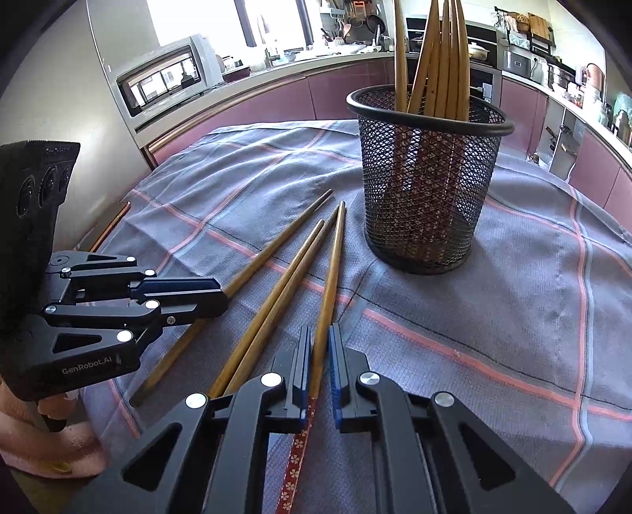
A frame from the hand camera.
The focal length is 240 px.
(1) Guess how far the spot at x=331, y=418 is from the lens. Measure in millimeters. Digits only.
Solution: 103
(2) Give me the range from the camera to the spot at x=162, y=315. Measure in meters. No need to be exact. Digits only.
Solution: 0.11
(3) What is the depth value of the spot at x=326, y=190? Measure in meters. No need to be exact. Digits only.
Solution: 0.21
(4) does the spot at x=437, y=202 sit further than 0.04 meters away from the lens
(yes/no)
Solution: Yes.
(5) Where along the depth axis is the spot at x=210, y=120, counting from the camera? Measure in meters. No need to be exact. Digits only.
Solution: 0.56
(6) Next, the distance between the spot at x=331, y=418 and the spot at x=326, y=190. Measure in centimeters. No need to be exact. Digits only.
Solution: 18
